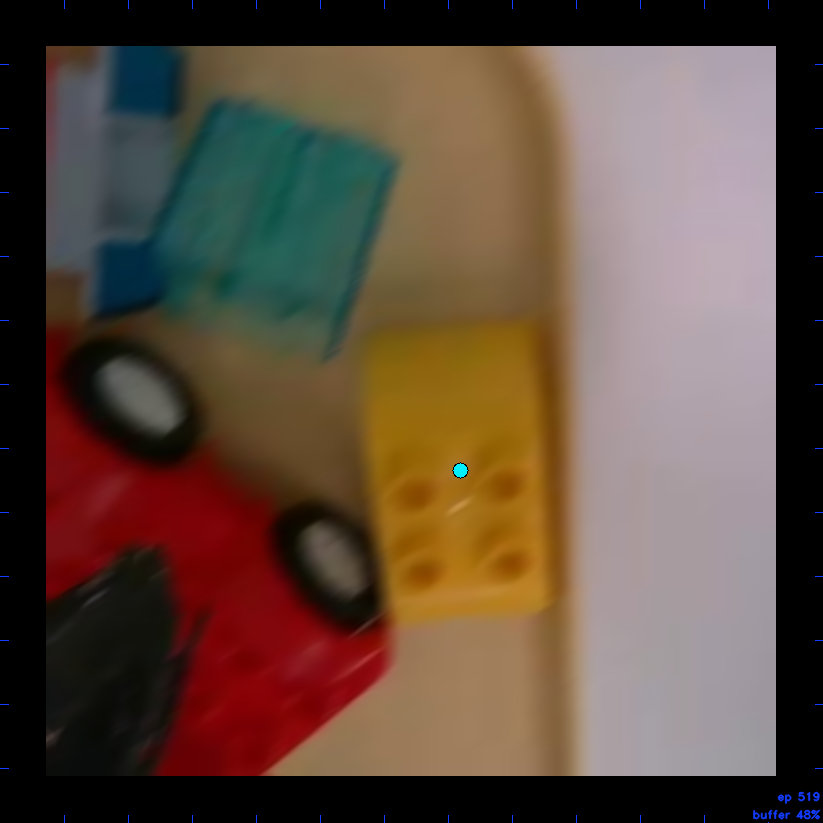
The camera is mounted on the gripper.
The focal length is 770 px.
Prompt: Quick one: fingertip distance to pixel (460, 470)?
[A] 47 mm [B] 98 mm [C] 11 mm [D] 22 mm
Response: A

